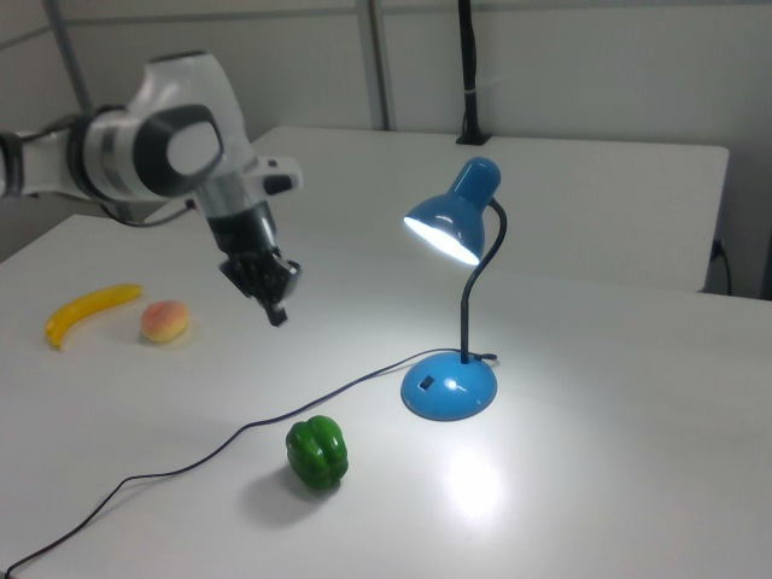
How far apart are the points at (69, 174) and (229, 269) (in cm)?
24.3
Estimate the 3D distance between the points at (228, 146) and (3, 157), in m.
0.223
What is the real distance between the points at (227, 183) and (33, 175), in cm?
19.6
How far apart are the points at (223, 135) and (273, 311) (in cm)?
24.7
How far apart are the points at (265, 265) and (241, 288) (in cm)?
7.6
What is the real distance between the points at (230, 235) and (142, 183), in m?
0.155
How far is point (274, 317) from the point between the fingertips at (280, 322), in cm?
2.1
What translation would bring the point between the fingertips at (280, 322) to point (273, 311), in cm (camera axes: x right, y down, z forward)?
-0.6, -1.5, -2.3
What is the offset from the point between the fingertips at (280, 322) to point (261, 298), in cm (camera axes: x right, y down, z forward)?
-2.0, -3.2, -3.0
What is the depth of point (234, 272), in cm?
94.7
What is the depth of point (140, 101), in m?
0.737
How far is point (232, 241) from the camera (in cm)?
86.3
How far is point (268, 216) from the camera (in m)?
0.878
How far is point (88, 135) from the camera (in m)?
0.740
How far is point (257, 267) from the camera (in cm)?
89.4
